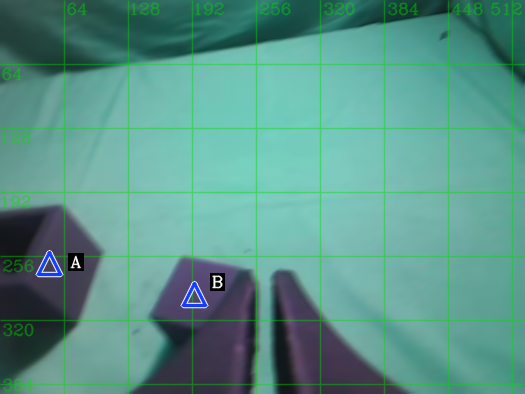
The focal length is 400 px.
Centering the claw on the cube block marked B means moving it 47 mm left and 128 mm down.
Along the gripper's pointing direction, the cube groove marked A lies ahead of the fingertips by 182 mm.
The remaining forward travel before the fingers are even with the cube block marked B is 142 mm.
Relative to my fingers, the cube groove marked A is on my left.
